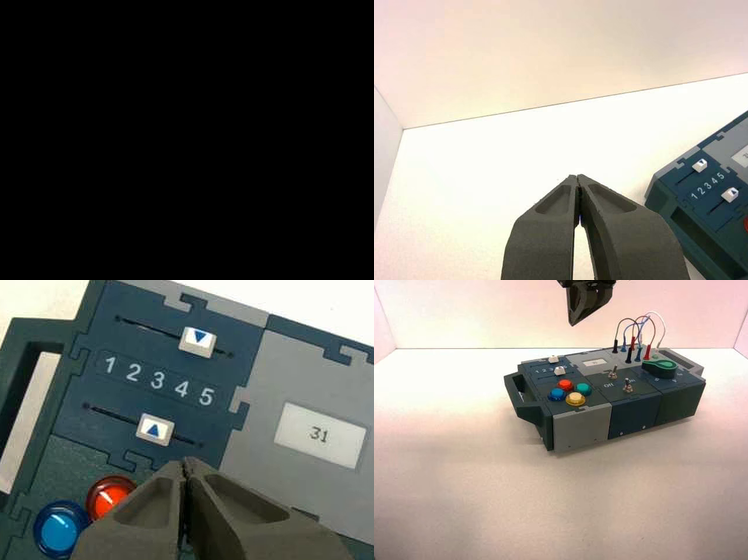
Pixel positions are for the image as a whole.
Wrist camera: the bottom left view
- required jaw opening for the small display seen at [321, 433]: 0.025 m
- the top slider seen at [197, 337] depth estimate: 0.238 m
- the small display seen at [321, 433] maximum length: 0.048 m
